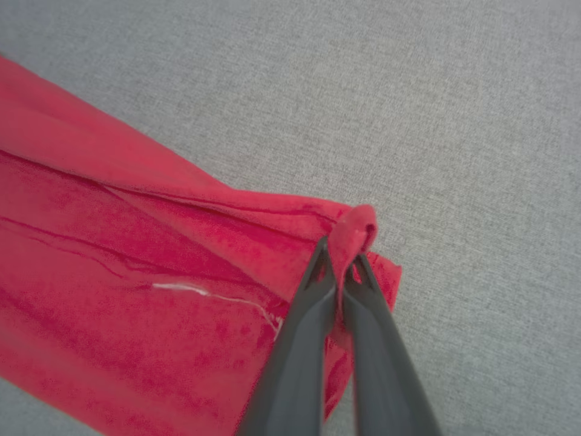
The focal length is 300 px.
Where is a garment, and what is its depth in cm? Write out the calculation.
Position in the image: (122, 265)
Edge pixels: (42, 399), (153, 141)
Apparent size = sqrt((153 - 42)^2 + (399 - 141)^2) = 281 px
True size: about 13.9 cm
Distance = focal length * true size / apparent size = 300 * 13.9 / 281 = 14.8 cm
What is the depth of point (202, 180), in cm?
15.8
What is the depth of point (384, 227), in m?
0.16
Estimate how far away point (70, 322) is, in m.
0.14
